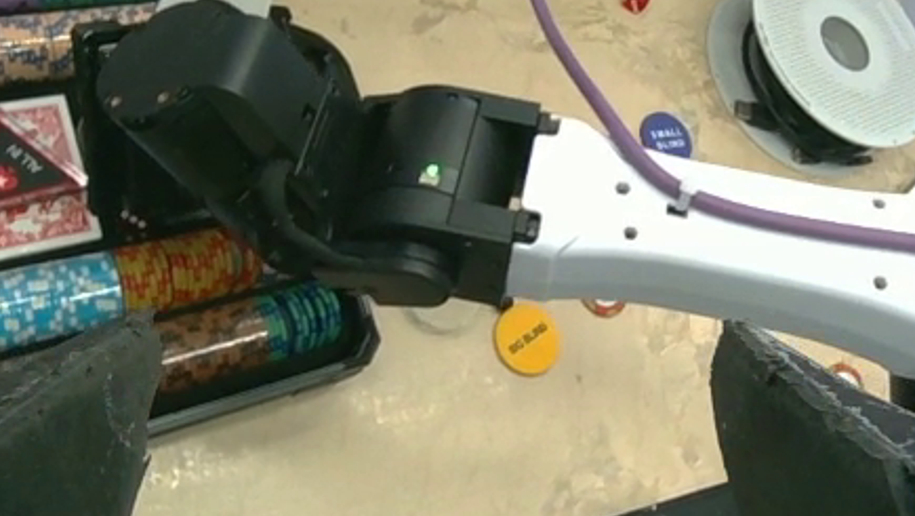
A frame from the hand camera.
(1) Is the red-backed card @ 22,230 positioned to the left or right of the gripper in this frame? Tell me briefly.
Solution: Compared with the jaws, the red-backed card @ 22,230 is off to the left.
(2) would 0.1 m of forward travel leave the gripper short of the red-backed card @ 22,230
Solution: yes
